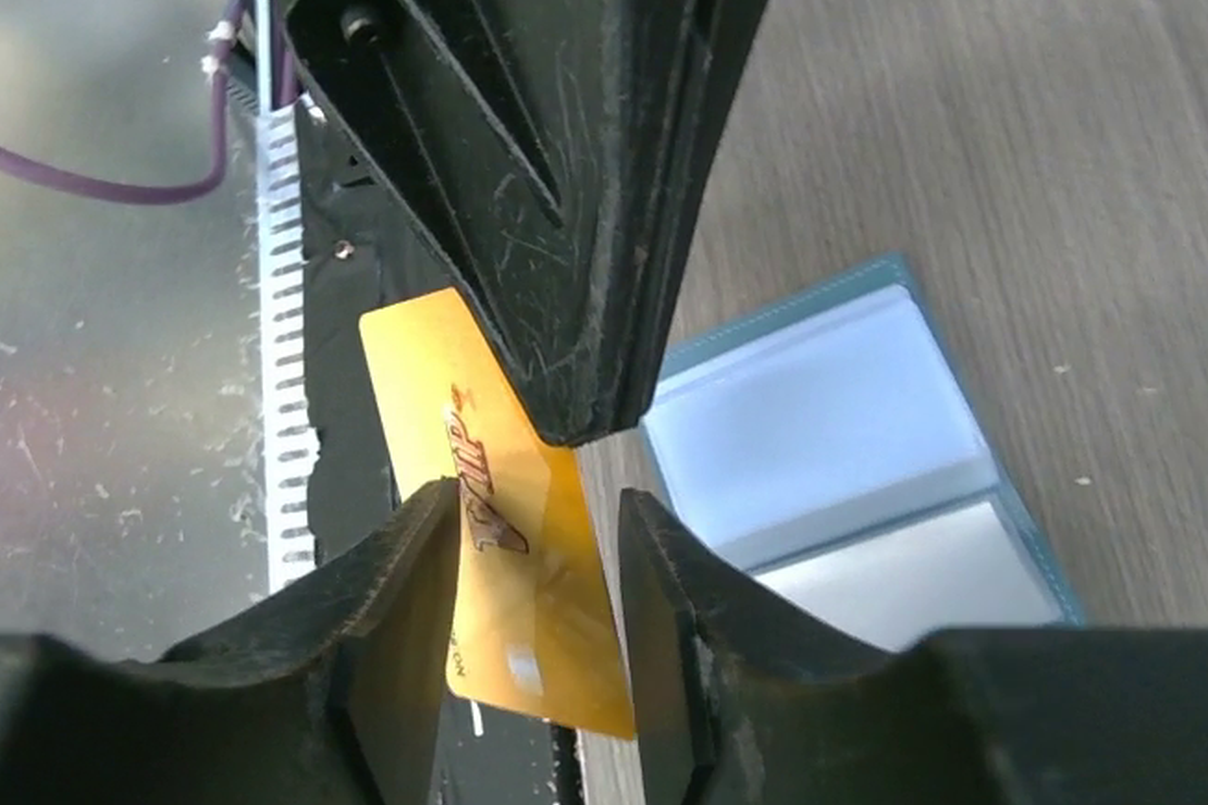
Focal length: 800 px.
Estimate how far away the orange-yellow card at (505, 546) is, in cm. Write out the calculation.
Physical size ≈ 8.2 cm
Edges: (440, 291), (549, 718)
Size in pixels = sqrt((549 - 440)^2 + (718 - 291)^2) = 441 px
Depth = focal length * physical size / size in pixels = 800 * 8.2 / 441 = 14.9 cm
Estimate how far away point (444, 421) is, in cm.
15.5
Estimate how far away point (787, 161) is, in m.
0.29
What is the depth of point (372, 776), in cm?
7.9
